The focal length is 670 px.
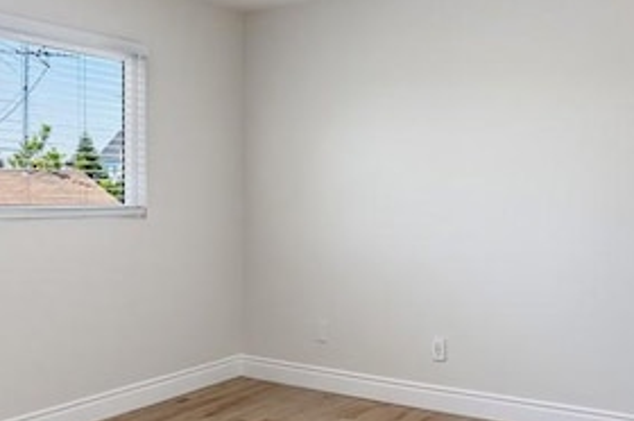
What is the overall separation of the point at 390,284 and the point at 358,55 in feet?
4.62

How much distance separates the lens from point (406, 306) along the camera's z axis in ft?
12.9

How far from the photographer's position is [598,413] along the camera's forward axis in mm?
3252

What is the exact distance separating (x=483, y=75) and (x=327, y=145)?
3.71ft

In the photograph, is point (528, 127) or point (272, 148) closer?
point (528, 127)

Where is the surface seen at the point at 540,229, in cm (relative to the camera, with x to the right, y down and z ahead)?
(118, 10, 341)

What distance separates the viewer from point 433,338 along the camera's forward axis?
383cm

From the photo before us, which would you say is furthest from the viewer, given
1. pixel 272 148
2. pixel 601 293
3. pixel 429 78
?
pixel 272 148

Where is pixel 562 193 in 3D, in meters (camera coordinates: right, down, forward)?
(1.27, -0.09, 3.33)

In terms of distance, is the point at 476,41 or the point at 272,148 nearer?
the point at 476,41

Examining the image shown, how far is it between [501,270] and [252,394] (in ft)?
5.74

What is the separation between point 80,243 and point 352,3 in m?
2.10

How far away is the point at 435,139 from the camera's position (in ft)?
12.4

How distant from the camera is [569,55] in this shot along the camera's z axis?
330 cm

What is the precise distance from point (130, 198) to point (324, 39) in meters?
1.53

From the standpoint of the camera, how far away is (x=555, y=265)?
3.36m

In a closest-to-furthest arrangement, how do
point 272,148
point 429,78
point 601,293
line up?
point 601,293 → point 429,78 → point 272,148

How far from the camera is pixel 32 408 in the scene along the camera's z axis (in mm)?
3539

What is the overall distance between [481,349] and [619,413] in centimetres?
78

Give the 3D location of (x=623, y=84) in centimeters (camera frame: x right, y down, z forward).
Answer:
(151, -62, 314)

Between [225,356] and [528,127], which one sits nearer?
[528,127]

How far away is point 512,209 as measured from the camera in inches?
138

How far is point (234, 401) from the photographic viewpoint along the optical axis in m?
4.11
